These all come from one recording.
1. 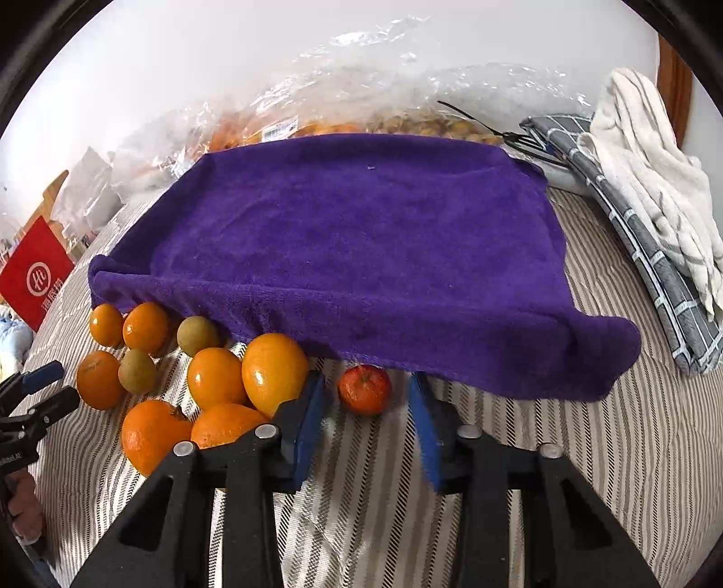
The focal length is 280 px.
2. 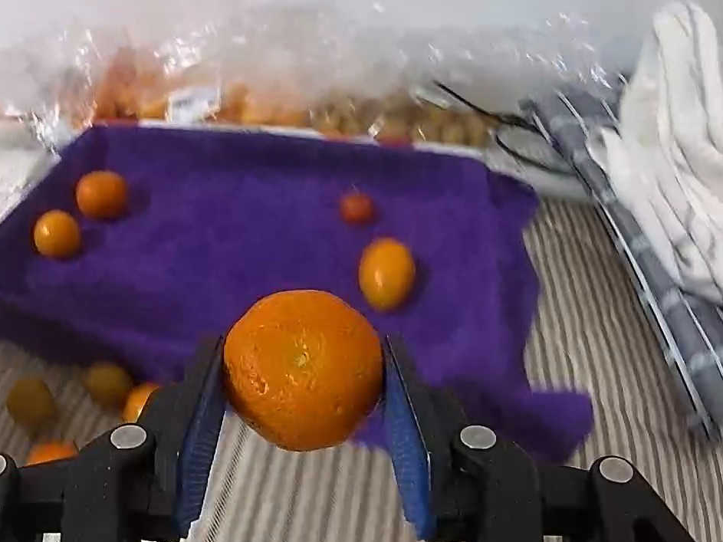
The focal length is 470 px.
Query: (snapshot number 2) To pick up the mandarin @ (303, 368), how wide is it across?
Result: roughly 0.037 m
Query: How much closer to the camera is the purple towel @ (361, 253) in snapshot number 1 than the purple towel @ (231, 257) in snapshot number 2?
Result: 0.133 m
